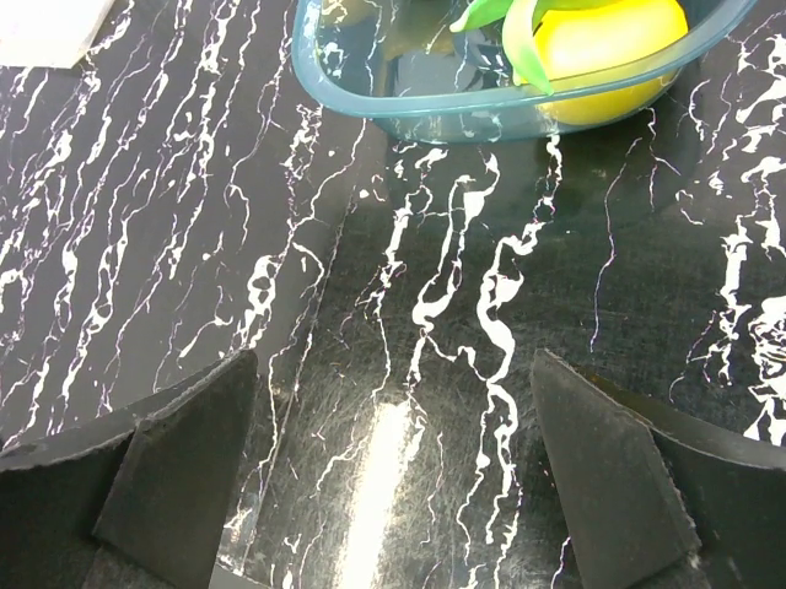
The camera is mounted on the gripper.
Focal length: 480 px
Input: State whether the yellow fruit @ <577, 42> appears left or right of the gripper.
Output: Right
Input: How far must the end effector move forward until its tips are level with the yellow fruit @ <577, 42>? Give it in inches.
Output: ~6.5 inches
